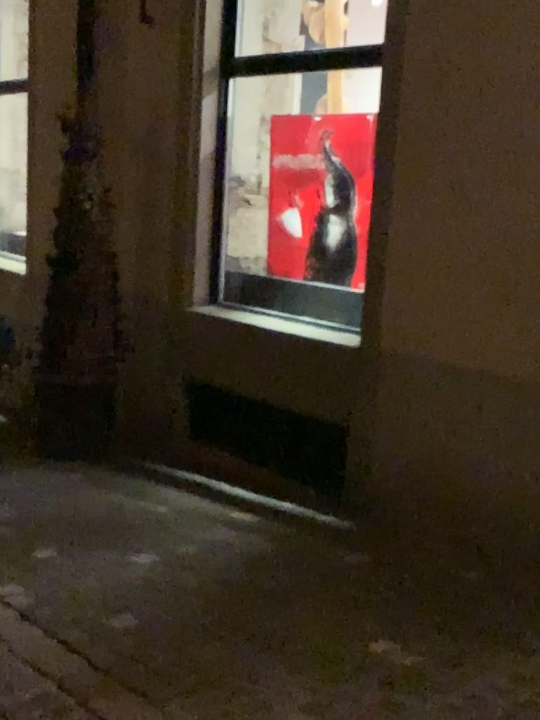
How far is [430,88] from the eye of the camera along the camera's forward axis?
4929mm

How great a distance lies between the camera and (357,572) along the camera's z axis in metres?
4.46

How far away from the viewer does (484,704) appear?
328 centimetres

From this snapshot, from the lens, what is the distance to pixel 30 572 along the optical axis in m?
4.44

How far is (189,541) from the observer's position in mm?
4884

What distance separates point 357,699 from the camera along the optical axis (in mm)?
3315

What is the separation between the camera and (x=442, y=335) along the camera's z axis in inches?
194
